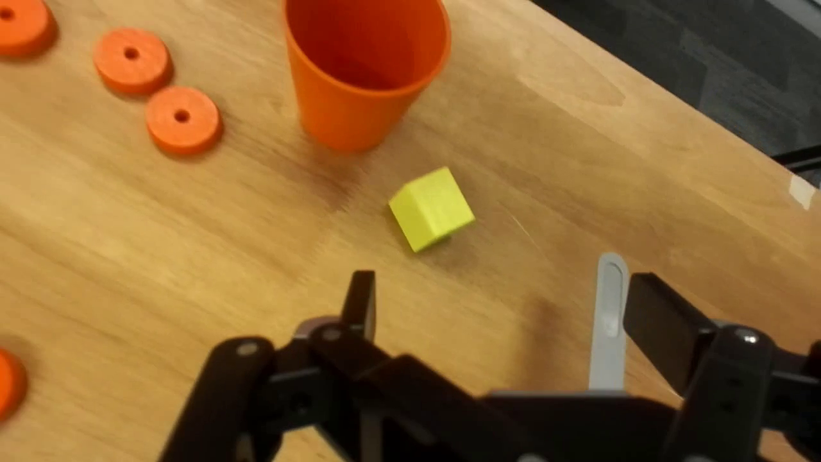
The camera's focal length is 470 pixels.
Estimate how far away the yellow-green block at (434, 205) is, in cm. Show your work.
Physical size ≈ 4.0 cm
Edges: (399, 224), (460, 192)
Size in pixels = √((460 − 399)² + (224 − 192)²) = 69 px
Distance = focal length × physical size ÷ size in pixels = 470 × 4.0 ÷ 69 = 27.2 cm
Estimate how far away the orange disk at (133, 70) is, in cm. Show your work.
Physical size ≈ 3.7 cm
Edges: (133, 29), (133, 94)
Size in pixels = 94 − 29 = 65 px
Distance = focal length × physical size ÷ size in pixels = 470 × 3.7 ÷ 65 = 26.8 cm
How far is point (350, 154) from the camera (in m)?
0.286
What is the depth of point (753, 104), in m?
1.594
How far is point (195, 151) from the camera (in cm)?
25.6
